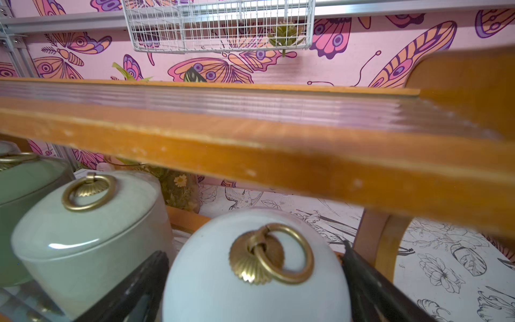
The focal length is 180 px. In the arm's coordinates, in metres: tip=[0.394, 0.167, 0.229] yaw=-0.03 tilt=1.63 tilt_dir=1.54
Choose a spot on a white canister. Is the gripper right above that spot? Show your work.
White canister: pixel (208, 293)
Going straight down, the gripper lands at: (254, 261)
Offset right in the picture: about -0.015 m
Offset up in the picture: about -0.027 m
Picture right, in the arm's axes = (cos(yaw), sin(yaw)) = (cos(-0.03), sin(-0.03)) = (1.000, -0.030)
Picture up, in the arm's axes = (-sin(yaw), cos(yaw)) = (0.030, 1.000)
Move = offset right * picture right + offset up * picture up = -0.015 * (1.000, -0.030) + (-0.027) * (0.030, 1.000) = (-0.016, -0.027) m
Goal = tip + move = (0.394, 0.167) + (-0.016, -0.027) = (0.378, 0.140) m
Distance to move = sqrt((-0.016)^2 + (-0.027)^2) = 0.031 m
Lined up (within 0.02 m)? 0.031 >= 0.02, so no
